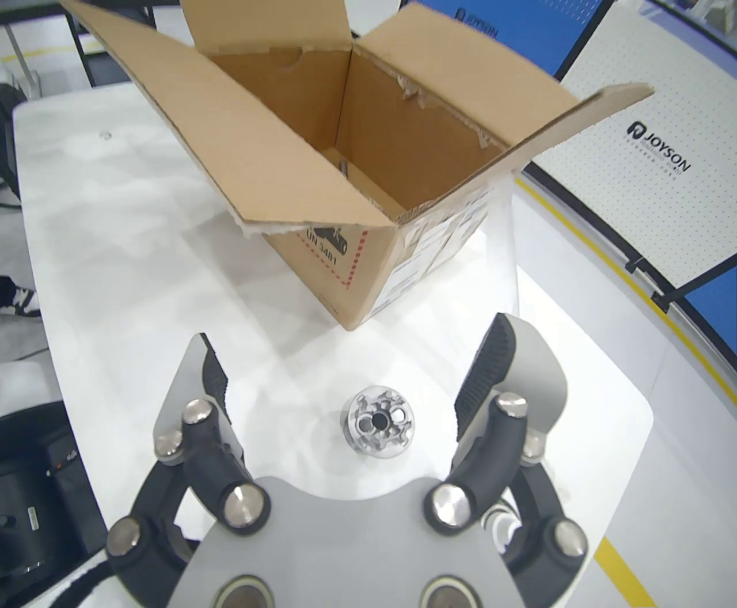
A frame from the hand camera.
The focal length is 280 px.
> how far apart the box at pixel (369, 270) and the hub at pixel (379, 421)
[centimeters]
12.6 cm
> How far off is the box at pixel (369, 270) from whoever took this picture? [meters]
0.241 m
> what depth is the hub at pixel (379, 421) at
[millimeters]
231 mm
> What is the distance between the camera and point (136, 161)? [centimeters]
39.1 cm
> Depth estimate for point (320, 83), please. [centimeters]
38.8 cm
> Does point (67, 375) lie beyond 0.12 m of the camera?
Yes
